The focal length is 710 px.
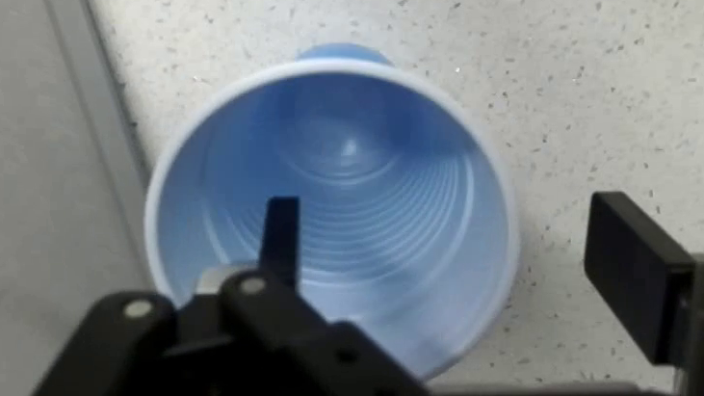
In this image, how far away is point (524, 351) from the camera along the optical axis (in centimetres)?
31.5

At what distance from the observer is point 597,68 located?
0.27 meters

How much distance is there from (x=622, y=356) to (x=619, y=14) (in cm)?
14.6

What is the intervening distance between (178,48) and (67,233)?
92mm

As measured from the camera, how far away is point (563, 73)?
10.76 inches

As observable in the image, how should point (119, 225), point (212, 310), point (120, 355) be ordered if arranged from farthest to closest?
point (119, 225) → point (212, 310) → point (120, 355)

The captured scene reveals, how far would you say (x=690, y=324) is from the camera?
0.11m

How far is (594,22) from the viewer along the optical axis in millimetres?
267

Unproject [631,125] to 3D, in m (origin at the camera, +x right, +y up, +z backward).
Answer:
(0.108, 0.028, -0.281)

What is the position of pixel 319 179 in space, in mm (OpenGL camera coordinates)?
(-12, 7, -262)

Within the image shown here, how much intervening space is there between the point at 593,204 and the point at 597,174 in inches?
5.04

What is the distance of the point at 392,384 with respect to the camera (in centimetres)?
9.2

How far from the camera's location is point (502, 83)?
0.27 meters

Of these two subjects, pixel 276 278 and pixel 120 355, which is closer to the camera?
pixel 120 355

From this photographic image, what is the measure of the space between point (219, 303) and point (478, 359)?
0.21 m

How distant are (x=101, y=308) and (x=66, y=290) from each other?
204 mm

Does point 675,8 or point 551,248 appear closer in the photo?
point 675,8

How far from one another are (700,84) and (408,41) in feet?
0.37

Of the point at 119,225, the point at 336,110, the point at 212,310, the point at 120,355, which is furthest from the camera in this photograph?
the point at 119,225

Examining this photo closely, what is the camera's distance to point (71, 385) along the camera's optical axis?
9.6 centimetres

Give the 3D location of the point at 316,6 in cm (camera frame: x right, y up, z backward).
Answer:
(-1.4, 7.2, -26.2)

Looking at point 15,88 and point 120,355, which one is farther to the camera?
point 15,88

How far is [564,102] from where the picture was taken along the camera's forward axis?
277mm
